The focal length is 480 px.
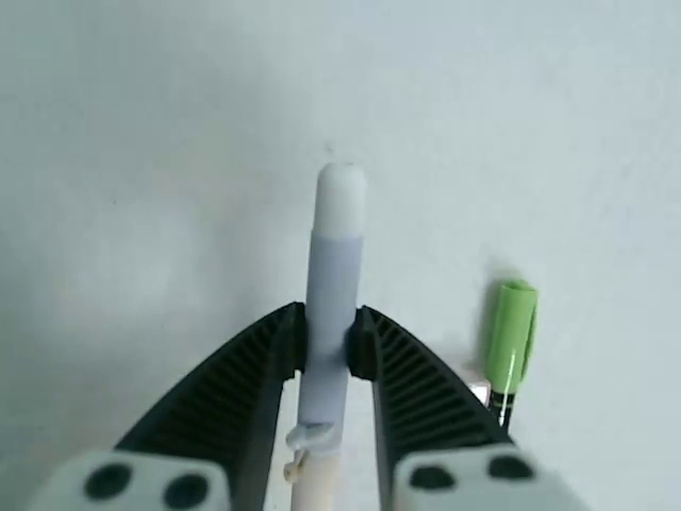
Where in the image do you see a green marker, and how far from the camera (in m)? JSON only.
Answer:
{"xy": [513, 331], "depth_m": 0.180}

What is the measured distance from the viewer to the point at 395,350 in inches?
4.57

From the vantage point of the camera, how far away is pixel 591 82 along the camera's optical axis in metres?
0.18

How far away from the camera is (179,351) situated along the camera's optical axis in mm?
190

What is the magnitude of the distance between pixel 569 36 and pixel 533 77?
0.060 ft

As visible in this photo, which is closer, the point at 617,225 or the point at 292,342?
the point at 292,342

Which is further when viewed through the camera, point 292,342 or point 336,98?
point 336,98

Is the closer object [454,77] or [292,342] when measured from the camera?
[292,342]

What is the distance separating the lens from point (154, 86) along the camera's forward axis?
0.567 ft

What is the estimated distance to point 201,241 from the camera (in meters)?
0.18

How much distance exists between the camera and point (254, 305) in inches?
7.39

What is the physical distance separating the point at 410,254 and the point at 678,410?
0.439 ft

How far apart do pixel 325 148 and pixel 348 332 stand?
2.93 inches

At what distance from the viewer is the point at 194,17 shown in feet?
0.55

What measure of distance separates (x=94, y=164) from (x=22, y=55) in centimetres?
4.4

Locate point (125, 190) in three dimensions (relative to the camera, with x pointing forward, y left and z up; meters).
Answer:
(0.178, 0.078, 0.022)

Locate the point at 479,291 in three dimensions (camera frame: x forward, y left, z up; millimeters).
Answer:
(189, -57, -17)

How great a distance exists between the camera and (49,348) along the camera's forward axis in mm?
188
